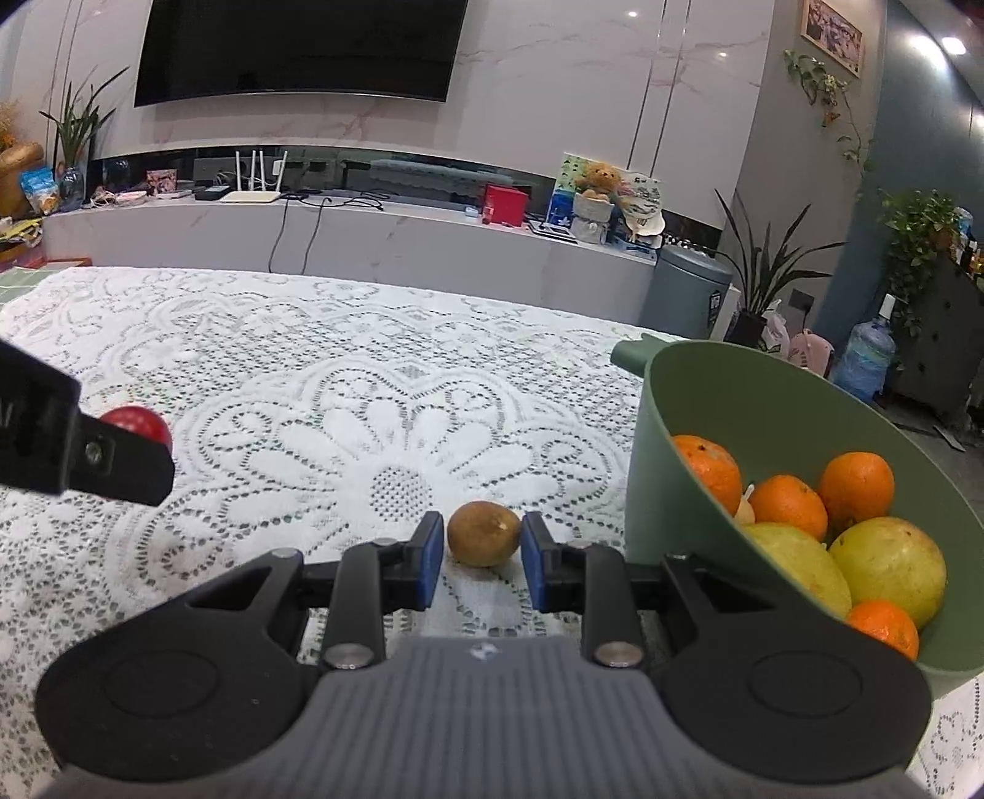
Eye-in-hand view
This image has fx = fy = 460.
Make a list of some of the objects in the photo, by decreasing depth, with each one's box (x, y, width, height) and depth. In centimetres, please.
- blue water jug: [831, 294, 65, 109], 167.0 cm
- green potted plant: [715, 190, 129, 157], 156.8 cm
- brown teddy bear: [575, 162, 47, 38], 146.9 cm
- red box: [482, 184, 47, 43], 143.8 cm
- white wifi router: [218, 149, 69, 54], 129.2 cm
- gray trash can: [638, 245, 95, 94], 127.2 cm
- green plastic bowl: [612, 337, 372, 361], 22.0 cm
- yellow green pear: [742, 522, 110, 97], 11.6 cm
- red ball: [100, 406, 72, 46], 10.9 cm

